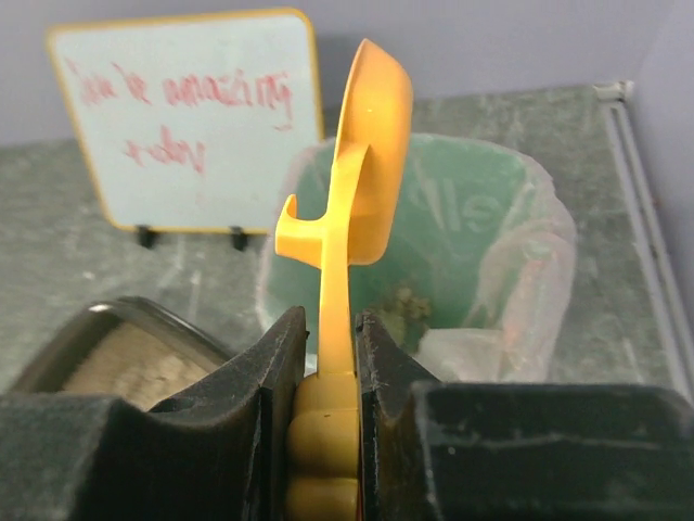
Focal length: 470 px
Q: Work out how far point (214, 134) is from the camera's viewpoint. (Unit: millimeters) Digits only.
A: 609
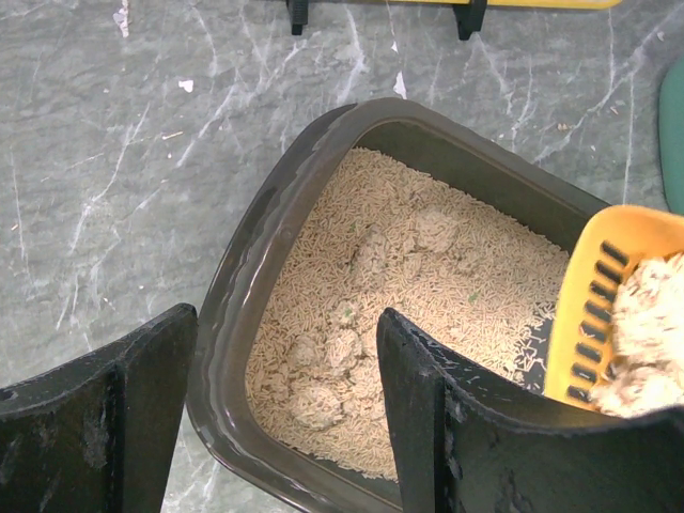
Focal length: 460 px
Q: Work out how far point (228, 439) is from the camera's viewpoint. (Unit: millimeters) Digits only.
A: 228
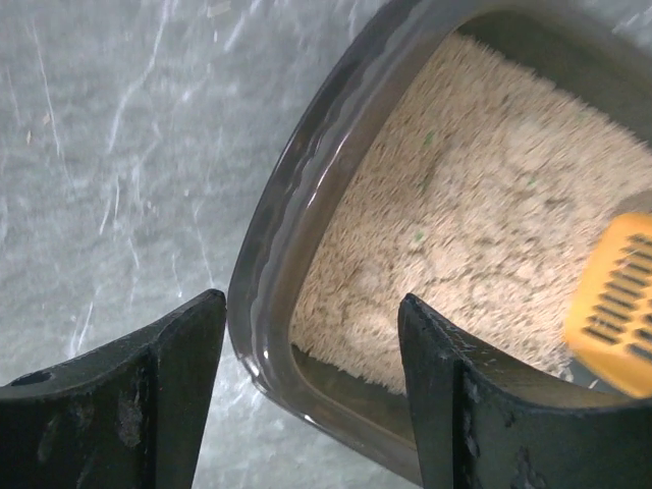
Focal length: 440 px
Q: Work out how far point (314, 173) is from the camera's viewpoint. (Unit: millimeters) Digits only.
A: 186
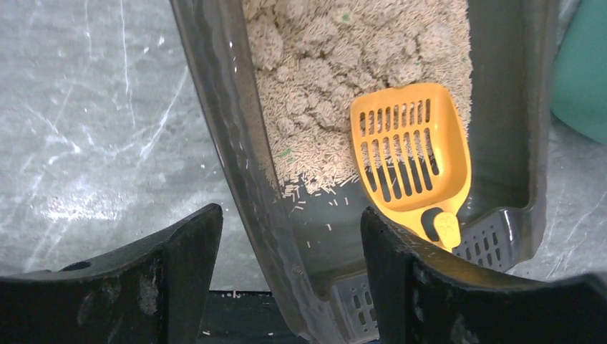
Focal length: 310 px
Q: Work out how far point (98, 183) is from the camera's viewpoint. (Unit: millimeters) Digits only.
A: 245
